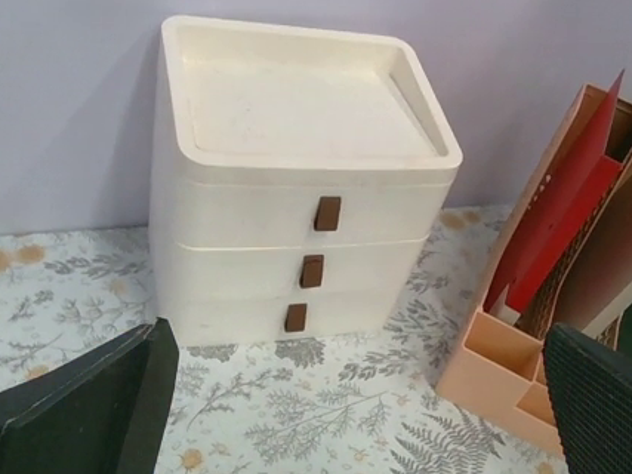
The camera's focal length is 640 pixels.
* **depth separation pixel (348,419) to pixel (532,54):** 15.1 cm
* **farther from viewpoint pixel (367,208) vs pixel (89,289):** pixel (89,289)
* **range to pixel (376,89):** 69.3 cm
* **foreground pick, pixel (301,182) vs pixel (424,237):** pixel (301,182)
